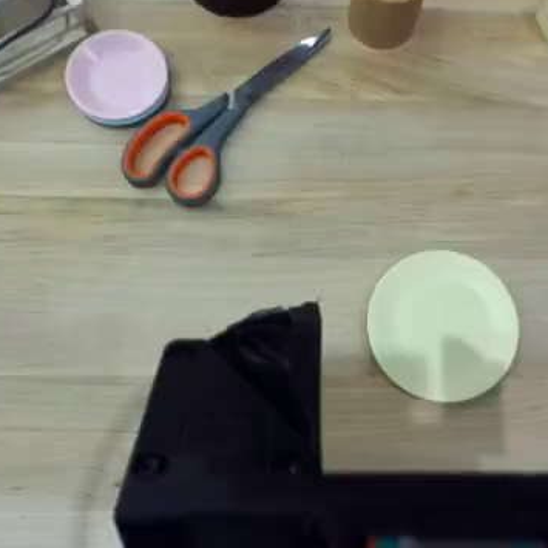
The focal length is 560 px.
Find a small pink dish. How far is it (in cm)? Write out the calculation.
Position in the image: (118, 76)
Edge pixels: (64, 78), (170, 78)
Size in pixels = 170 - 64 = 106 px
Physical size ≈ 8.3 cm
Depth = focal length × physical size / size in pixels = 560 × 8.3 / 106 = 43.8 cm
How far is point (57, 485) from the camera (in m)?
0.391
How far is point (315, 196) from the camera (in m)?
0.451
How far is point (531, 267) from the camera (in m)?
0.446
